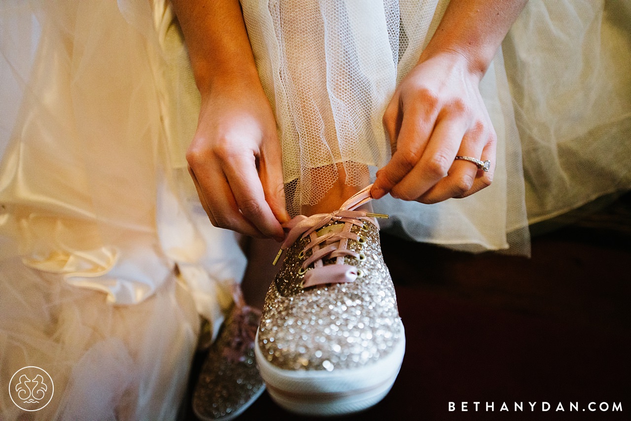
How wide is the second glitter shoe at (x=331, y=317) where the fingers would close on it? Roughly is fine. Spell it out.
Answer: Nine centimetres.
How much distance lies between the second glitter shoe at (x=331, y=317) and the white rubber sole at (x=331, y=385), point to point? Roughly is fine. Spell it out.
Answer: Four centimetres.
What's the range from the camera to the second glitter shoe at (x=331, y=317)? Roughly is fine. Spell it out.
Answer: Twenty-nine centimetres.
